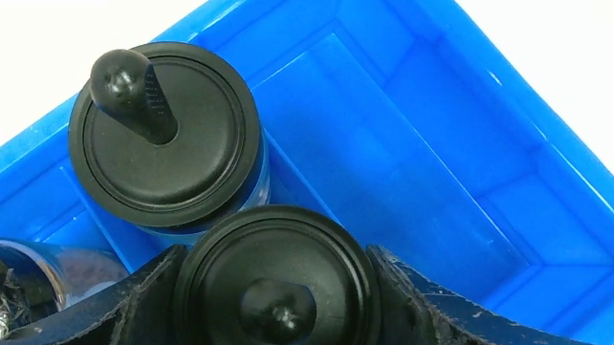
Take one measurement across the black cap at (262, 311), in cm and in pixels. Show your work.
True size ≈ 5.7 cm
Edge pixels: (174, 311), (380, 311)
Size in the image = 380 − 174 = 206 px
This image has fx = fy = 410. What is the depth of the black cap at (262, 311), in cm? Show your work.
Depth = focal length × true size / size in the image = 410 × 5.7 / 206 = 11.3 cm
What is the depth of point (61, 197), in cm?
20.3
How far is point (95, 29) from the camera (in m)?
0.262
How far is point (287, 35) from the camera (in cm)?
21.9
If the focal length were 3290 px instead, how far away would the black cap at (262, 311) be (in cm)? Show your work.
Depth = focal length × true size / size in the image = 3290 × 5.7 / 206 = 91.0 cm
